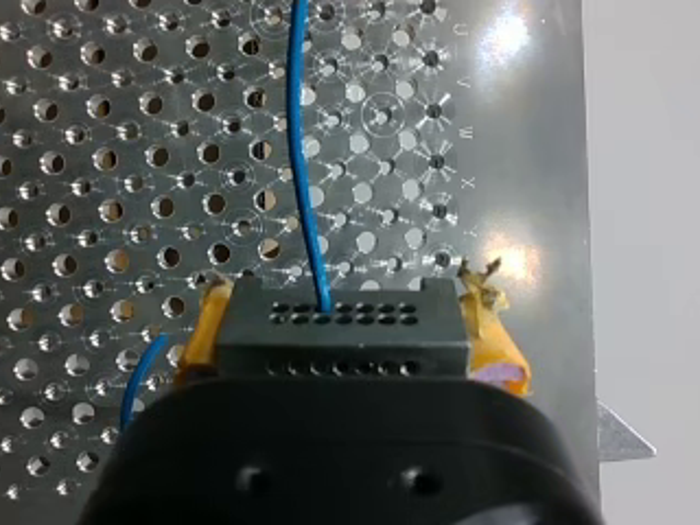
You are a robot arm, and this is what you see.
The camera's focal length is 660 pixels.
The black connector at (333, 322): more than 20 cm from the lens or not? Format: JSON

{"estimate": false}

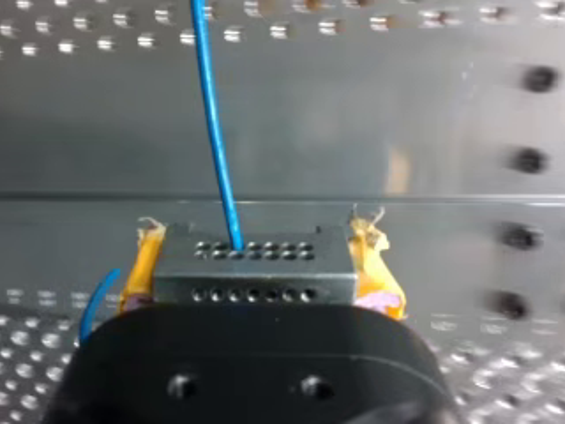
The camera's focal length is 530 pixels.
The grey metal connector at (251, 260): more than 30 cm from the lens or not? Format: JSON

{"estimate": false}

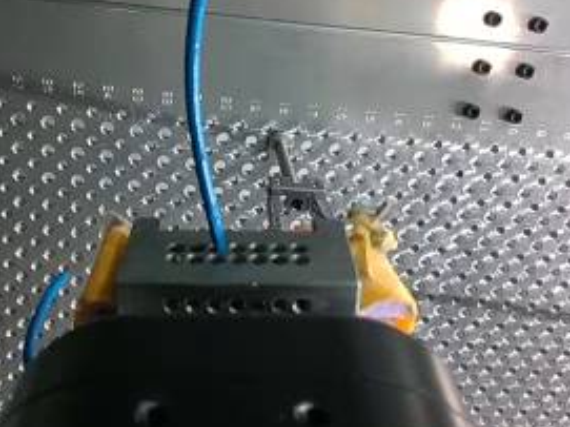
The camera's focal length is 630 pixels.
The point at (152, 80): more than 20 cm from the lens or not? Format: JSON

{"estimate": true}

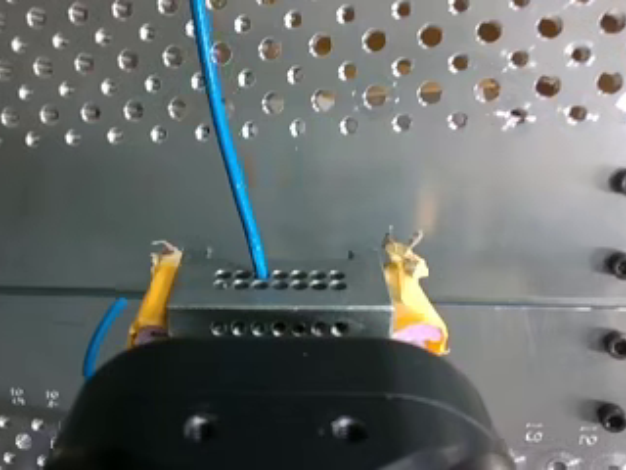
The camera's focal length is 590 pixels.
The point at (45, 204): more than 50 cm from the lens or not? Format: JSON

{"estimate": false}

